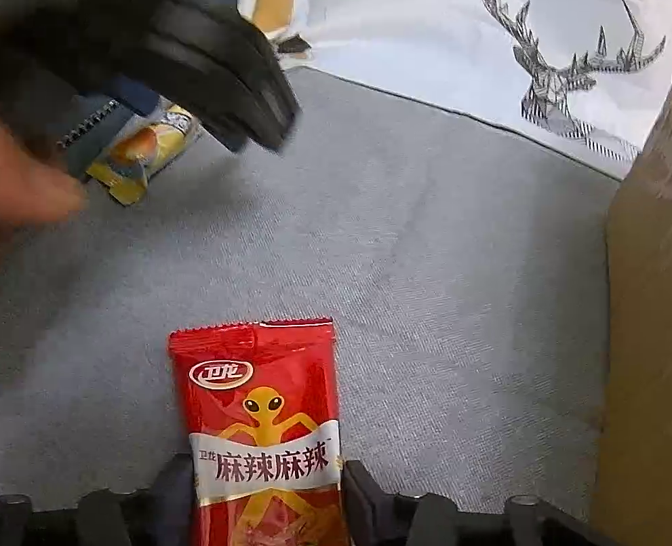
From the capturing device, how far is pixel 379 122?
0.330 m

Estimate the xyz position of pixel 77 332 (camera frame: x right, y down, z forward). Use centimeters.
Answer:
(-11.0, 2.3, 19.6)

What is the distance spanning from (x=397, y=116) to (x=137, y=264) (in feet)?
0.669

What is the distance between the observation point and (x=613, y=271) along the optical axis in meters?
0.250

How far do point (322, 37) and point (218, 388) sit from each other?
0.386 m

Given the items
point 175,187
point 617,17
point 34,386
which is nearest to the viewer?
point 34,386

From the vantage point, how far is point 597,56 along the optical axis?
1.289 ft

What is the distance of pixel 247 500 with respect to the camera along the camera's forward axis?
13.0 centimetres

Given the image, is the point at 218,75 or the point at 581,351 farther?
the point at 581,351

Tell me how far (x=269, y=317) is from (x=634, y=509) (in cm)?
16.1

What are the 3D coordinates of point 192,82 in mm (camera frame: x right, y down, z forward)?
(-39, -55, 134)

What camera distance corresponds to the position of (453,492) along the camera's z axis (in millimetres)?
169

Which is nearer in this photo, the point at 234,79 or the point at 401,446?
the point at 234,79

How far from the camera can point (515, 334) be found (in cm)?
22.2

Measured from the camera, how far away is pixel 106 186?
258mm

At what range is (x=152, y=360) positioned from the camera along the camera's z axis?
0.192m

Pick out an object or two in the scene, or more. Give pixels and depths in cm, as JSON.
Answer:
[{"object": "yellow packet", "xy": [146, 154], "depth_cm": 26.3}, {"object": "red snack packet", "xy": [268, 439], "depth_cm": 14.3}]

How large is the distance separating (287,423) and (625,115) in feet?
1.377
